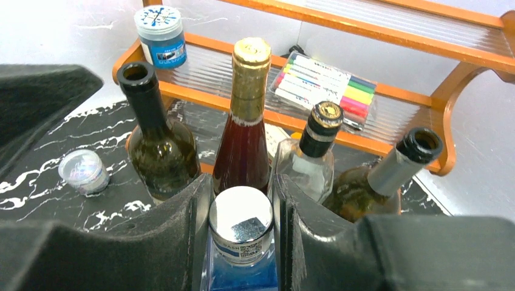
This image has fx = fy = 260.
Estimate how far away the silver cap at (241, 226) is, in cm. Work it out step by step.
True size ≈ 4.0 cm
Edges: (241, 186), (241, 265)
Size in pixels = 265 - 186 = 79 px
Depth = focal length * true size / size in pixels = 260 * 4.0 / 79 = 13.2 cm
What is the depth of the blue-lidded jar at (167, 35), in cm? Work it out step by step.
True size ≈ 6.1 cm
Edges: (140, 40), (183, 33)
Size in pixels = sqrt((183 - 140)^2 + (40 - 33)^2) = 44 px
Depth = focal length * true size / size in pixels = 260 * 6.1 / 44 = 36.0 cm
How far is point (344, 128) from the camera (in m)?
0.371
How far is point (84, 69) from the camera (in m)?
0.090
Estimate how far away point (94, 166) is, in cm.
42.1
